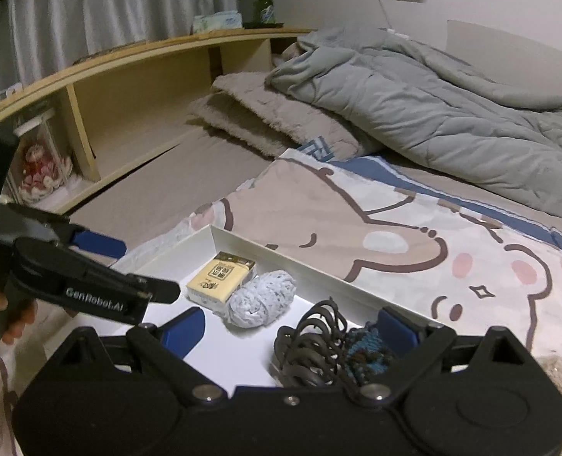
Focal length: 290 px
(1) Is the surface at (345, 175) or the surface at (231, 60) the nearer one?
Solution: the surface at (345, 175)
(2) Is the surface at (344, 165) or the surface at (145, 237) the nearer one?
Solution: the surface at (145, 237)
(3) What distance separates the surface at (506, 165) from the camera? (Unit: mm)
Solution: about 460 mm
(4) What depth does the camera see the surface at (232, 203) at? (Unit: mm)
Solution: about 456 mm
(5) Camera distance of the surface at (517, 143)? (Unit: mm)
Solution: about 466 mm
